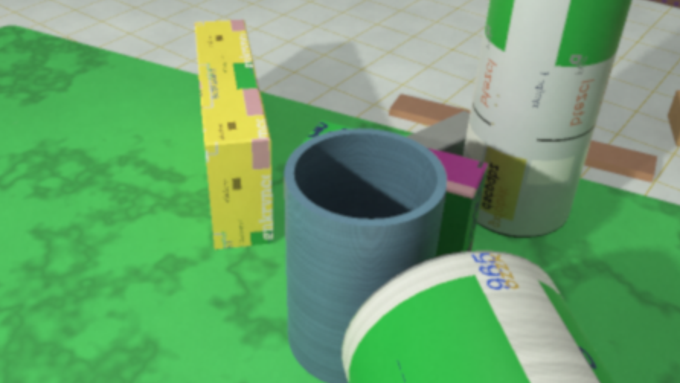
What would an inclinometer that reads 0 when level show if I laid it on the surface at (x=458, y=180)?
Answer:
0 degrees
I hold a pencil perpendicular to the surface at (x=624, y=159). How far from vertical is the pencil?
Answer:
1 degree
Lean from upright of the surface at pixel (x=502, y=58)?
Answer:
0 degrees
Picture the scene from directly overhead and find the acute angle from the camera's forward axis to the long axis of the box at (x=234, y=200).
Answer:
13 degrees
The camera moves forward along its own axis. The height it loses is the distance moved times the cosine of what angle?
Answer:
52 degrees
